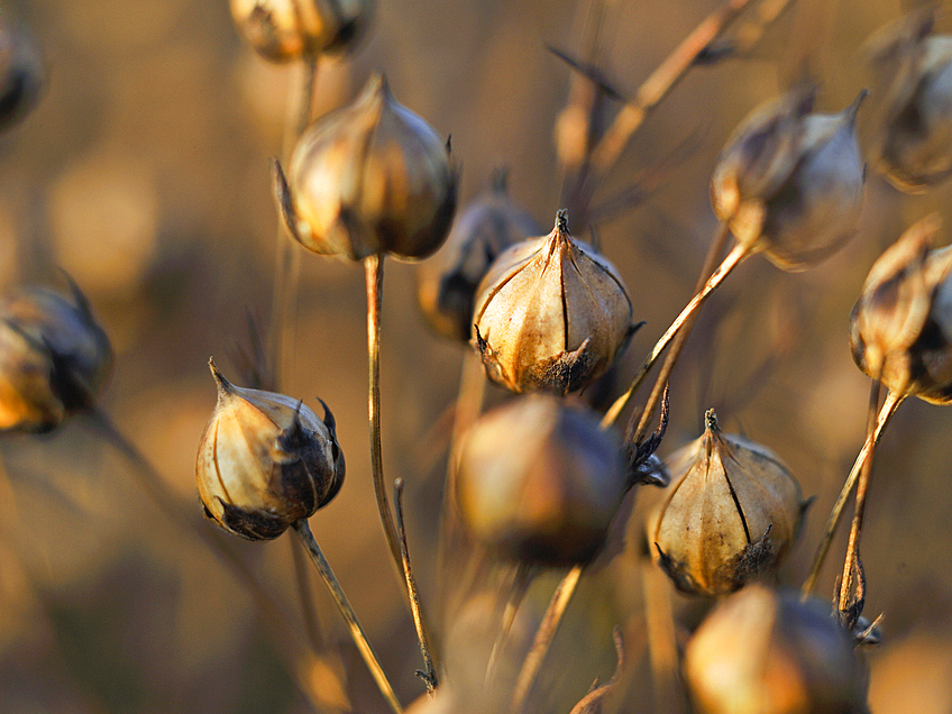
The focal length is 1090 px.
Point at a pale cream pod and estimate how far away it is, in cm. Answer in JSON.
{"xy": [550, 316], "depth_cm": 4.8}
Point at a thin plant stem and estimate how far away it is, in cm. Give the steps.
Pixel: (376, 401)
Edges: (369, 257), (403, 585)
Size in the image = √((403 − 369)² + (585 − 257)²) = 330 px
Real size ≈ 1.5 cm
Distance from the camera = focal length × real size / size in the image = 1090 × 1.5 / 330 = 5.0 cm
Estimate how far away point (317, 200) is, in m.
0.051
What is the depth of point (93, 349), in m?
0.060
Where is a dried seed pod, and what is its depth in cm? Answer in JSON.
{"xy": [924, 317], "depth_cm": 5.0}
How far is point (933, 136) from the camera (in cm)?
6.4
